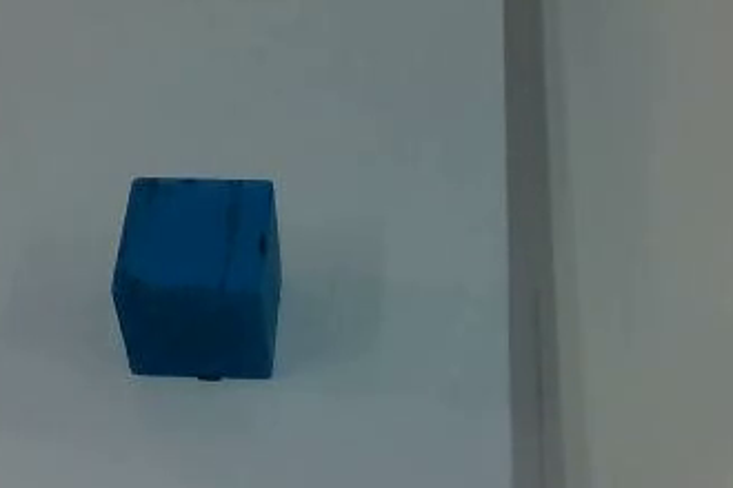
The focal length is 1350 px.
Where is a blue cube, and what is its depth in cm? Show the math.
Location: (196, 289)
Endpoints: (194, 375), (198, 180)
Apparent span = √((198 - 194)² + (375 - 180)²) = 195 px
Real span ≈ 6.7 cm
Depth = focal length × real span / apparent span = 1350 × 6.7 / 195 = 46.4 cm
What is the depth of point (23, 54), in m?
0.584
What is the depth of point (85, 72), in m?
0.575
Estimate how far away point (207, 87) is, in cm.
56.5
